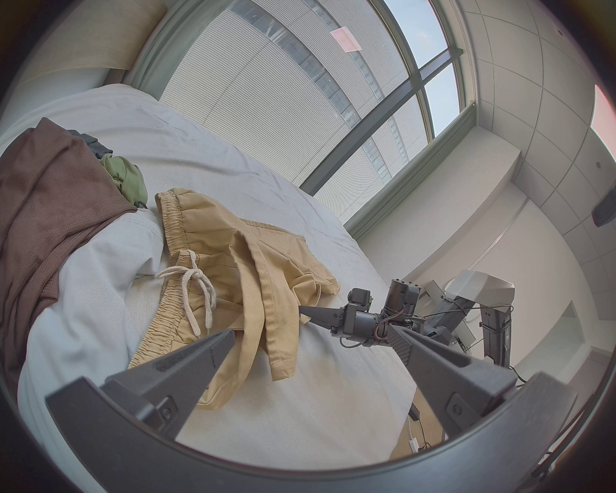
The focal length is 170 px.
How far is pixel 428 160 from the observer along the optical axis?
1.664 metres

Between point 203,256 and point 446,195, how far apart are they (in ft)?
8.287

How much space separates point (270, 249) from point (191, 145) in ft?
1.795

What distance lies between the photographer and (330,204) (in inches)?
68.82

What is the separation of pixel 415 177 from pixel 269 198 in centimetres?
204.6

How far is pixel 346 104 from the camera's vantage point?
1116 mm

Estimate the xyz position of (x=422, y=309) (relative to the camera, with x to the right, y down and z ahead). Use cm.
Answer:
(177.7, 95.5, 216.1)

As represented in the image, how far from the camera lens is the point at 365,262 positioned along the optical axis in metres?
1.143

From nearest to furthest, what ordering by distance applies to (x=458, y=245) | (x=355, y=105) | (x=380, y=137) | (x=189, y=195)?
(x=189, y=195) → (x=355, y=105) → (x=380, y=137) → (x=458, y=245)

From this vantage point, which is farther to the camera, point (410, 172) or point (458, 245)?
point (458, 245)

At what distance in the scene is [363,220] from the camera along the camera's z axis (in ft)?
6.516

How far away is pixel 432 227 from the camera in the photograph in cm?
176.5

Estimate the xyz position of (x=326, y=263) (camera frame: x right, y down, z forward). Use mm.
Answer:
(70, 59, 599)

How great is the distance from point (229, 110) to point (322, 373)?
1.340 metres

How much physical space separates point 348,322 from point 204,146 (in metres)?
0.768

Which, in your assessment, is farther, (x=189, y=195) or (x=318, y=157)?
(x=318, y=157)

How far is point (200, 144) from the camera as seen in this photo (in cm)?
53.5

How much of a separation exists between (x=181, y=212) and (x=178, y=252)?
6.9 cm

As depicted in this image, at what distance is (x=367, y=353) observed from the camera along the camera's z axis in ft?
1.231

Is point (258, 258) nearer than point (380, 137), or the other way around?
point (258, 258)

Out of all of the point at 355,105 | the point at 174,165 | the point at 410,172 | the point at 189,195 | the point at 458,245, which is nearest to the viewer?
the point at 189,195

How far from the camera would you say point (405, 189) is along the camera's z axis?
1891mm

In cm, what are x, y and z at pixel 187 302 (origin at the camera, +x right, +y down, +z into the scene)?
(-13.7, 6.4, 16.2)
